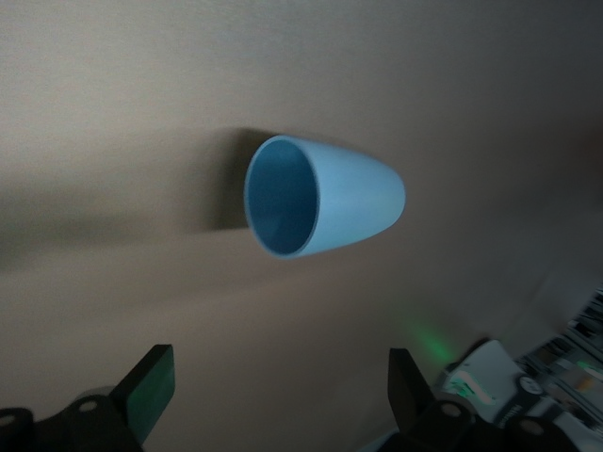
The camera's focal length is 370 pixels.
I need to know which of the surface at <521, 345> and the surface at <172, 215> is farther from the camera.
the surface at <521, 345>
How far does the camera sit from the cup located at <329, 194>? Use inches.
about 8in
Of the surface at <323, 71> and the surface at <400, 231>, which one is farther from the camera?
the surface at <400, 231>
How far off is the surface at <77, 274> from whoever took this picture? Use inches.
about 9in
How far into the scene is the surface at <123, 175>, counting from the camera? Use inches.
about 8in
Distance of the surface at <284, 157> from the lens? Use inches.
about 10in
